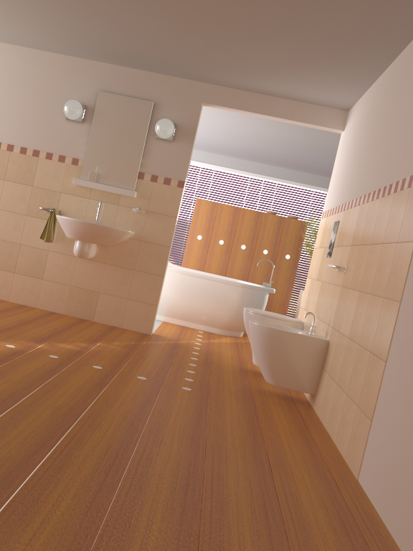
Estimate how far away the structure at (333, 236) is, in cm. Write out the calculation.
Edge pixels: (337, 220), (328, 257)
True size ≈ 28.5 cm
Apparent size = √((337 − 328)² + (257 − 220)²) = 38 px
Focal length ≈ 640 px
Depth = focal length × true size / apparent size = 640 × 28.5 / 38 = 480.0 cm
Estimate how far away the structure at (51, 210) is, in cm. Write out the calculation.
Edge pixels: (39, 207), (62, 213)
True size ≈ 20.6 cm
Apparent size = √((62 − 39)² + (213 − 207)²) = 24 px
Depth = focal length × true size / apparent size = 640 × 20.6 / 24 = 549.3 cm
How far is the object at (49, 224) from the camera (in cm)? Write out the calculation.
Edge pixels: (56, 209), (44, 241)
True size ≈ 29.5 cm
Apparent size = √((56 − 44)² + (241 − 209)²) = 34 px
Depth = focal length × true size / apparent size = 640 × 29.5 / 34 = 555.3 cm
